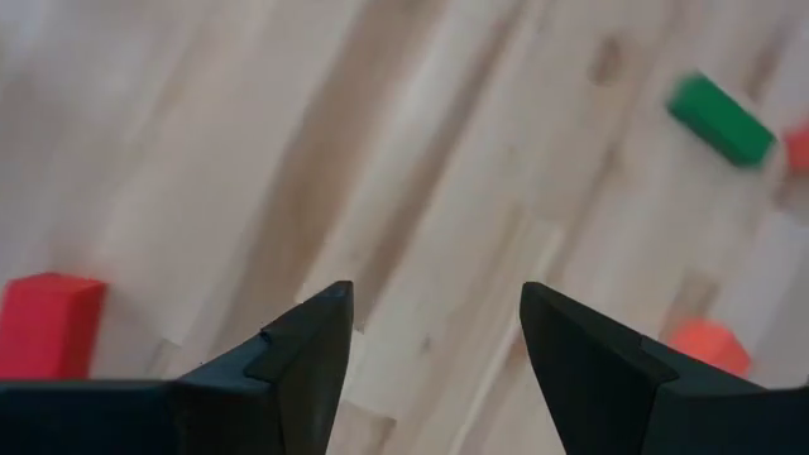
**Question:** The red block at column 46, row 325 stays put; if you carried the green block at column 721, row 119 there, would you move it right or left across the image?
**Answer:** Left.

**Question:** Going by the picture alone, is the green block at column 721, row 119 up or down from the red block at column 46, row 325? One word.
**Answer:** Up.

